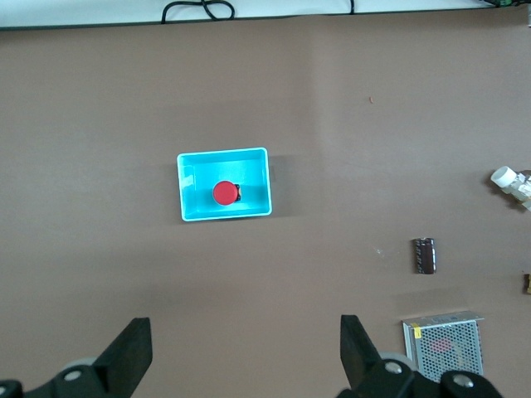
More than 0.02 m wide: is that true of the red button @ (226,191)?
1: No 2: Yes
2

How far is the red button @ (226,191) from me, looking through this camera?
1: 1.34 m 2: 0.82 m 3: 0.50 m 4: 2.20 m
3

